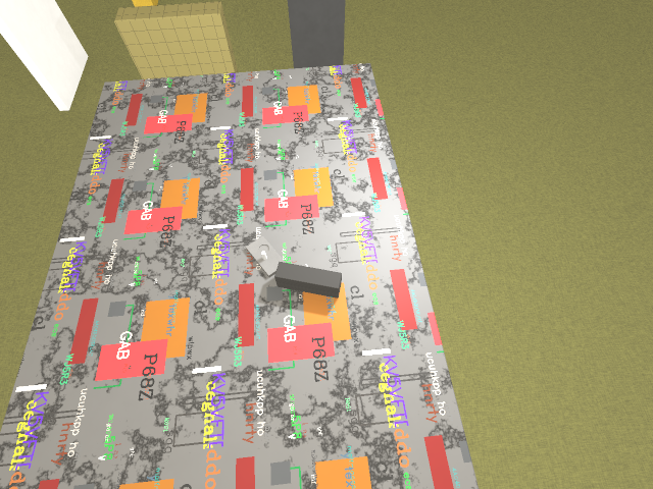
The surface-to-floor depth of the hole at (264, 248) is 0.3 cm.
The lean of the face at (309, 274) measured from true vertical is 90°.
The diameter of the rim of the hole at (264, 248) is 2.6 cm.
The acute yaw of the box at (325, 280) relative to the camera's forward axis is 77°.
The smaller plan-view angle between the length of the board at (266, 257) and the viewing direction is 38°.
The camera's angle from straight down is 30°.
